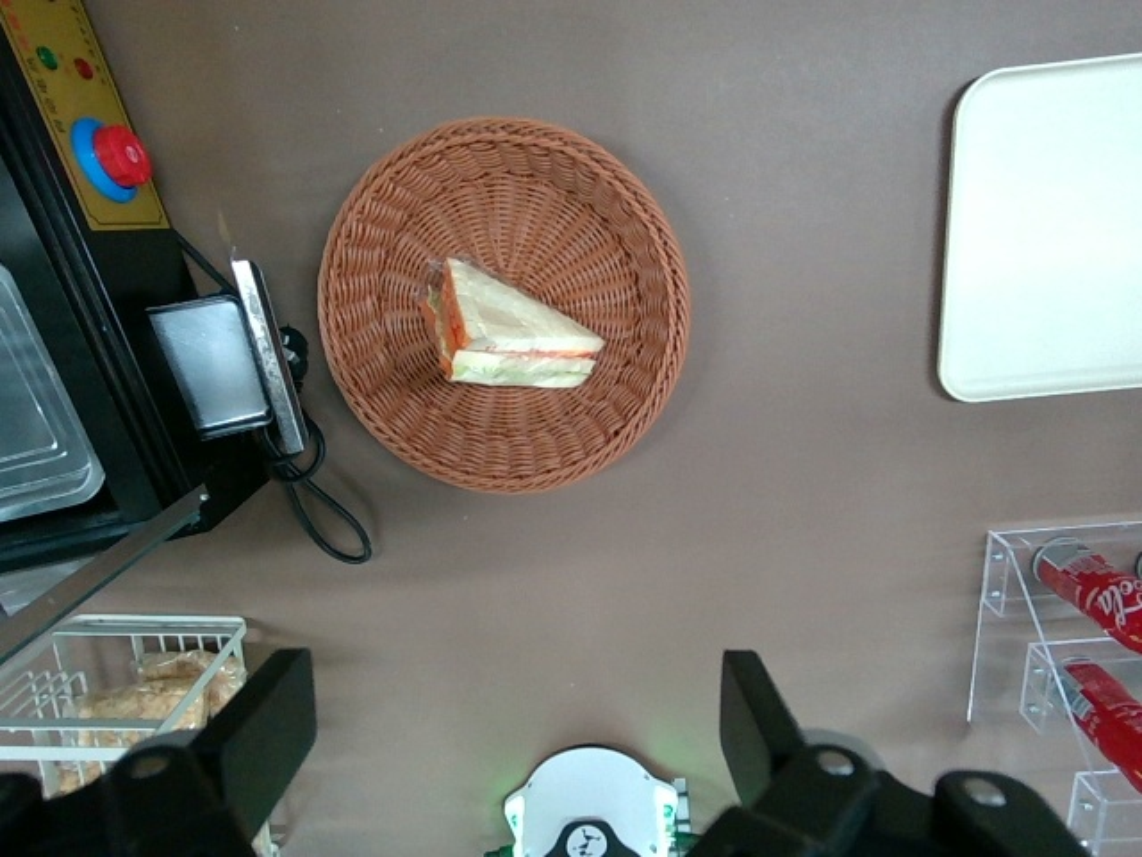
What's the round reddish-brown wicker basket located at 393,234's width? Round it.
Best guess: 0.29 m.

What is the length of the sandwich located at 520,329 at its widest or tallest, whichever is longer? Round it.
About 0.14 m.

What's the depth to the sandwich located at 520,329? Round it.
Approximately 0.51 m.

